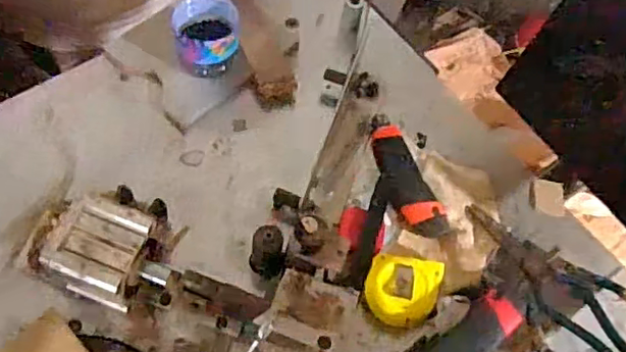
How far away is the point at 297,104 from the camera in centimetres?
76.8

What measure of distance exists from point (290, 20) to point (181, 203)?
0.951 feet

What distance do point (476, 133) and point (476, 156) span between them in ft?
0.124

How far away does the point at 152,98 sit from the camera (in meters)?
0.729

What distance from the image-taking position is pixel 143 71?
75.3 cm

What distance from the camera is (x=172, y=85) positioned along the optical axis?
2.417ft

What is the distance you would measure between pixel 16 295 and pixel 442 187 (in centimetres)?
49.4

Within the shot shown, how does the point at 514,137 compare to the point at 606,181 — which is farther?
the point at 514,137

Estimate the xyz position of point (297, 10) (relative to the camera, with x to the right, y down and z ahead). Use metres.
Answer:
(-0.021, -0.217, 0.816)

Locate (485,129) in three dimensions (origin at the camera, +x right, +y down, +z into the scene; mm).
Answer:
(210, -57, 772)

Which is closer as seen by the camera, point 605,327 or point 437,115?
point 605,327

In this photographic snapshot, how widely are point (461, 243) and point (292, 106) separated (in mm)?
259

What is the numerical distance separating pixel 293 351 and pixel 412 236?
0.606 feet

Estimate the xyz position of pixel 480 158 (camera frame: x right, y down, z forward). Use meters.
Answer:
(0.196, -0.021, 0.742)

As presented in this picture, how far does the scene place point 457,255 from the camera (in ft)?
2.201

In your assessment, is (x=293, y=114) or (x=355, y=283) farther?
(x=293, y=114)

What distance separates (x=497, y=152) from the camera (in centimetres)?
75.3

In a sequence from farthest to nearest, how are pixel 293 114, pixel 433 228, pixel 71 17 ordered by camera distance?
pixel 71 17, pixel 293 114, pixel 433 228

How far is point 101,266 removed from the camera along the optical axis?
55.9 cm

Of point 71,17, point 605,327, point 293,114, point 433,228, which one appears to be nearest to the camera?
point 605,327

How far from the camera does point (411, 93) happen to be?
772mm

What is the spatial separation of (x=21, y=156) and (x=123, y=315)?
0.806 ft

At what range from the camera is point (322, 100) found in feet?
2.543
